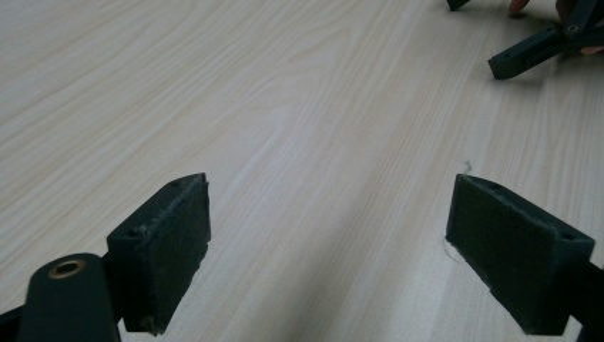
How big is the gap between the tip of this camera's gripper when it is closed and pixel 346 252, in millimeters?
57

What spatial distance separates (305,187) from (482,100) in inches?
5.98

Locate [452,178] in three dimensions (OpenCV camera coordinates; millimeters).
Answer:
(91, 5, 186)

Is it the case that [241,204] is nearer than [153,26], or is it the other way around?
[241,204]

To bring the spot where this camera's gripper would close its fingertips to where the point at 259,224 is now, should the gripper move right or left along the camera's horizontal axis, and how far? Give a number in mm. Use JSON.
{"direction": "left", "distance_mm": 32}

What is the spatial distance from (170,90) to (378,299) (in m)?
0.182

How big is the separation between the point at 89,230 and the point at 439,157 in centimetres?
20.2

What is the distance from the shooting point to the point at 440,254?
161 millimetres

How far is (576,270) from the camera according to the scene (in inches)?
2.46

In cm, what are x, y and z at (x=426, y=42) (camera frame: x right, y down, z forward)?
(10.5, -10.9, 25.9)

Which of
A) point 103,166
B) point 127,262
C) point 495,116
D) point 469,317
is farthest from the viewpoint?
point 495,116

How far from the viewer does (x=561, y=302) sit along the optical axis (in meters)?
0.065

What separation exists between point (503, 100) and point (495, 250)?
0.638 ft

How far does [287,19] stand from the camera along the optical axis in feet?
0.861

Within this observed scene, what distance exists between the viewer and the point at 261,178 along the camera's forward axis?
17.7cm

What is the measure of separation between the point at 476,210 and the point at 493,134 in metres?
0.154

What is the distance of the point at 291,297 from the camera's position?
0.474 ft

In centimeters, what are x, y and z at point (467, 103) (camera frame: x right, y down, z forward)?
(12.0, -4.9, 22.3)

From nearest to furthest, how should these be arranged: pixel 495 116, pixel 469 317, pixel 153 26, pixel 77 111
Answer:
1. pixel 469 317
2. pixel 77 111
3. pixel 495 116
4. pixel 153 26

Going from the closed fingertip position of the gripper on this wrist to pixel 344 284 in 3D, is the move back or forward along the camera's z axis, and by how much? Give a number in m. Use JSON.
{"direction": "forward", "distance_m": 0.036}

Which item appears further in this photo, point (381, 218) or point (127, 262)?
point (381, 218)

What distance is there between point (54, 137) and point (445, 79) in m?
0.267

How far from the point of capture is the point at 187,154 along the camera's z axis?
18.3 centimetres

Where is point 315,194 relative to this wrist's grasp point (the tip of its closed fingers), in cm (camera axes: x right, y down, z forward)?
(-0.2, 0.6, 6.1)

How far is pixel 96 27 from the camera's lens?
24.1 centimetres

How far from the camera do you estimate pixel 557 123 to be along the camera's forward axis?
218 millimetres

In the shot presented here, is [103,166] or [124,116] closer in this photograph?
[103,166]
